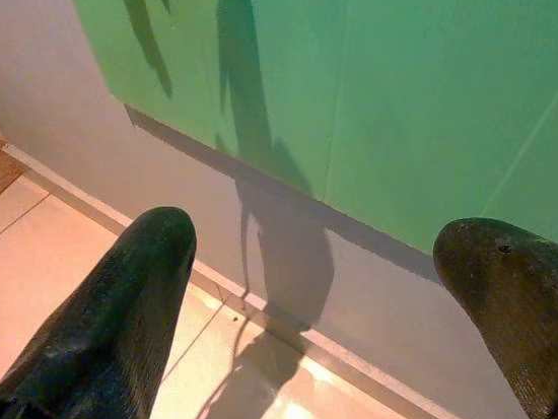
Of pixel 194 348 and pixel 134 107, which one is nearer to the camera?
pixel 134 107

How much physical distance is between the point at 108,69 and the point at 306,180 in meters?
0.25

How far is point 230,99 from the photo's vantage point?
34.7cm

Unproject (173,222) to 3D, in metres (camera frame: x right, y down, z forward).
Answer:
(-0.023, 0.003, 0.092)

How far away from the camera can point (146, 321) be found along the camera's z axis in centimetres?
7.1

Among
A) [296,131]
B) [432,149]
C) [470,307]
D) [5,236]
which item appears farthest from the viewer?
[5,236]

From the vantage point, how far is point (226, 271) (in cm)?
73.7

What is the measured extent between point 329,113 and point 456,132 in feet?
0.29

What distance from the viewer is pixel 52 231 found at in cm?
93.4

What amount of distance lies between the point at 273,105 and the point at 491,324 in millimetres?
262

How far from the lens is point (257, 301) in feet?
2.41

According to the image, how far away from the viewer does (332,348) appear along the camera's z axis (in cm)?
66.8

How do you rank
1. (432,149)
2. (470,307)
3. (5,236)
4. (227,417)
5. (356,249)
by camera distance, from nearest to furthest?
(470,307), (432,149), (356,249), (227,417), (5,236)

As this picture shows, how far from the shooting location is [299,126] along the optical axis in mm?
316

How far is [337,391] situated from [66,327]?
721mm

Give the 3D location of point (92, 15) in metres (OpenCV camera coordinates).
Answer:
(-0.173, -0.180, 0.389)

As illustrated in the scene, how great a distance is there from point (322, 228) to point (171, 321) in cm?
33.7

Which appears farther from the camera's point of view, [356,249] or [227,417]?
[227,417]

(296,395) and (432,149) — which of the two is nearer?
(432,149)

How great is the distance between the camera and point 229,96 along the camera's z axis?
345 millimetres

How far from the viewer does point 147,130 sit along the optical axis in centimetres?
49.9

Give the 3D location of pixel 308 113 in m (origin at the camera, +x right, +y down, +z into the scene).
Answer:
(0.022, -0.070, 0.300)
